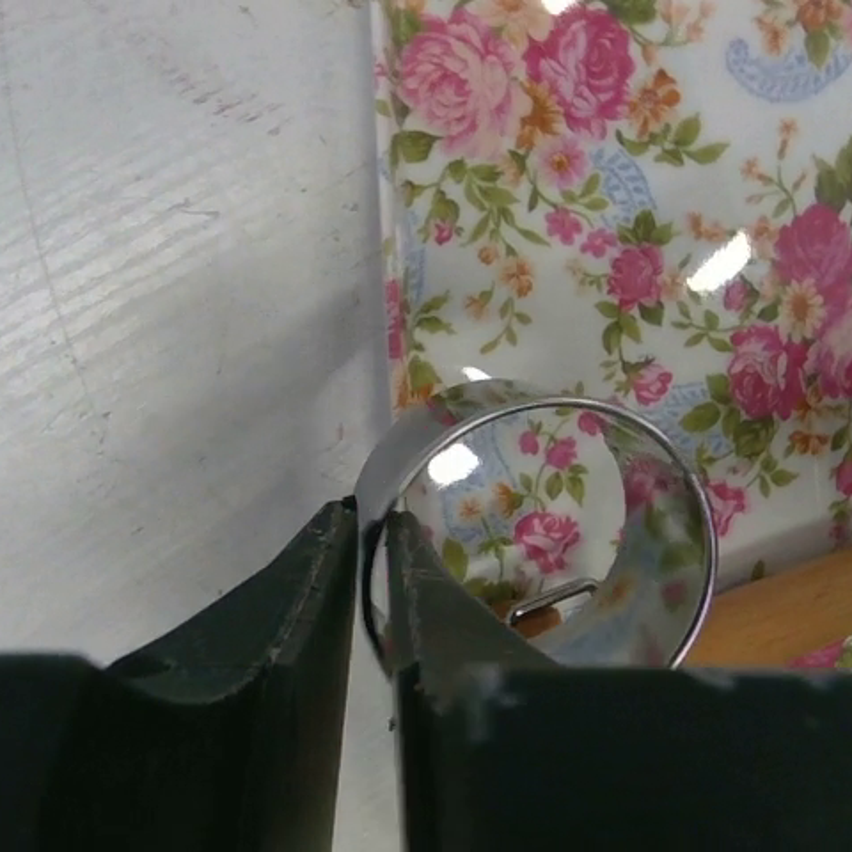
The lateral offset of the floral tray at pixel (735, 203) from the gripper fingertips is 10 cm to the right.
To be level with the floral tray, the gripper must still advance 10 cm.
